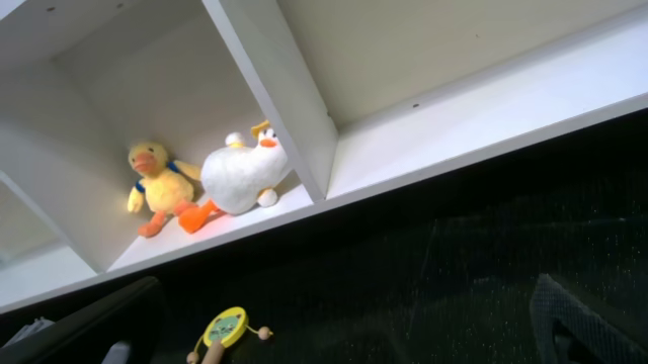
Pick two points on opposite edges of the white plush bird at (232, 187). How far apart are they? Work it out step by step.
Actual span ≈ 7.5 cm
Edge pixels: (218, 149), (242, 213)
Apparent span = √((242 - 218)² + (213 - 149)²) = 68 px
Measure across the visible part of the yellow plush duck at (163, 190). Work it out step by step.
Actual span ≈ 11.2 cm
Edge pixels: (163, 226), (164, 149)
Apparent span = √((164 - 163)² + (226 - 149)²) = 77 px
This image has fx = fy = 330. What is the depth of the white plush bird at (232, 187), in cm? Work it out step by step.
Depth = focal length · actual span / apparent span = 330 · 7.5 / 68 = 36.4 cm
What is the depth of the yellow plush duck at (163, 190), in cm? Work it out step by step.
Depth = focal length · actual span / apparent span = 330 · 11.2 / 77 = 48.0 cm
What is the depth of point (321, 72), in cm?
45.3
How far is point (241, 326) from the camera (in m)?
0.34
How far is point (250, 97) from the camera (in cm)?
45.3
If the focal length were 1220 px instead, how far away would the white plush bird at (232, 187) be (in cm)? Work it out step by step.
Depth = focal length · actual span / apparent span = 1220 · 7.5 / 68 = 134.6 cm
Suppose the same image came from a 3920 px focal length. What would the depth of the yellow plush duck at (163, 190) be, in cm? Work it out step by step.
Depth = focal length · actual span / apparent span = 3920 · 11.2 / 77 = 570.2 cm
